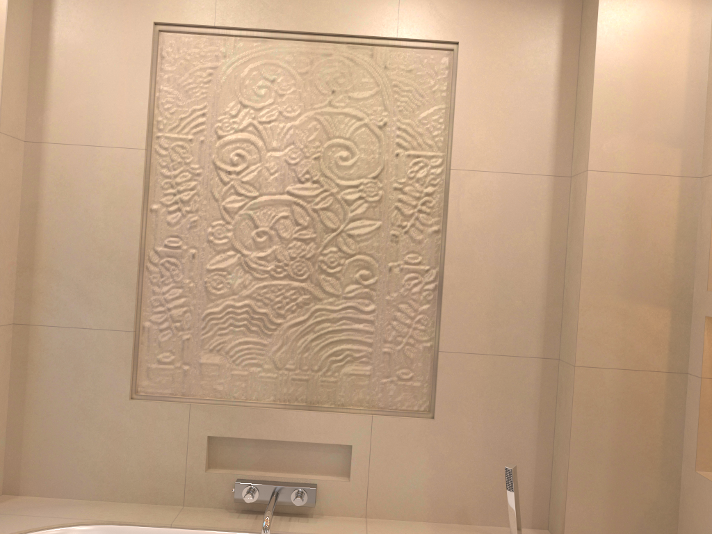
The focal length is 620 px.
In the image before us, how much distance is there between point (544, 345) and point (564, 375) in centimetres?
12

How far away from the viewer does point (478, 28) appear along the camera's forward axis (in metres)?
2.16

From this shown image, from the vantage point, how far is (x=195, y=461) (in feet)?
7.09

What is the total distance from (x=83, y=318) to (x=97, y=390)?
26 centimetres

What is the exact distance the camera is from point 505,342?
2.16 meters

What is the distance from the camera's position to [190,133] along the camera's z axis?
7.17ft

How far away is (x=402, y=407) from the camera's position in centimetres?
218

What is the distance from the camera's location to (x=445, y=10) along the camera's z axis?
2.16 metres

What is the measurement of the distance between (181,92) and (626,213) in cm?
157

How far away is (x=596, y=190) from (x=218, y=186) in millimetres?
1284

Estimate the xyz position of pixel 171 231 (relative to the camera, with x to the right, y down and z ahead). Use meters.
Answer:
(-0.65, -0.12, 2.19)

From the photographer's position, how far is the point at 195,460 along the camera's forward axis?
7.08ft

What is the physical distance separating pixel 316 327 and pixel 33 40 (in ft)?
4.63

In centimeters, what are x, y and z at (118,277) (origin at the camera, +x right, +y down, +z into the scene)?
(-83, 4, 216)

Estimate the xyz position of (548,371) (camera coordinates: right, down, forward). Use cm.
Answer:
(68, 37, 216)

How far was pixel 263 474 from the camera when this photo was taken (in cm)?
217

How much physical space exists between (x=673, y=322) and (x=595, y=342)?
10.3 inches

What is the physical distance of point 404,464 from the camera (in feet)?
7.08
